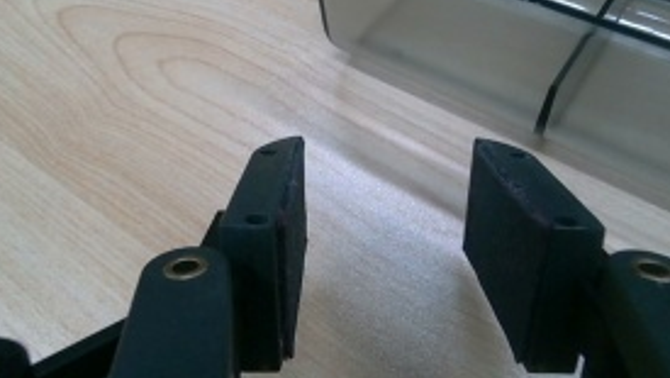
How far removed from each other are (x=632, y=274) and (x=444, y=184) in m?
0.064

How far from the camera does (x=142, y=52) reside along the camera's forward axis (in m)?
0.164

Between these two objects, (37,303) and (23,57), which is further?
(23,57)

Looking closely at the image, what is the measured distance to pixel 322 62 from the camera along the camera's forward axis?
0.504 feet

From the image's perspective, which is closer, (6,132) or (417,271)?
(417,271)

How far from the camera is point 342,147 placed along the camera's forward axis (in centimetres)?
13.7

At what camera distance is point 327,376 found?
0.352 ft

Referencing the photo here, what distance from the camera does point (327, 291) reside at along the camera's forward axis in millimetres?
117

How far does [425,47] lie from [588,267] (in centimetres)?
7.3

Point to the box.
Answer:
(610, 28)

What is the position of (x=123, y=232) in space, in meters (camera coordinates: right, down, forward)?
(-0.052, 0.011, 0.131)

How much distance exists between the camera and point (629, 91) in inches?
4.98

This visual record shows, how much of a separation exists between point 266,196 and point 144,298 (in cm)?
2.3

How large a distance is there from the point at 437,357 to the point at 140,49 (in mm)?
127

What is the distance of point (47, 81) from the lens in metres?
0.162

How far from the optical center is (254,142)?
14.0 centimetres

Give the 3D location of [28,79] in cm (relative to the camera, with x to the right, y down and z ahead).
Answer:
(-9.5, -3.4, 16.4)

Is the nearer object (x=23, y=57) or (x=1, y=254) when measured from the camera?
(x=1, y=254)
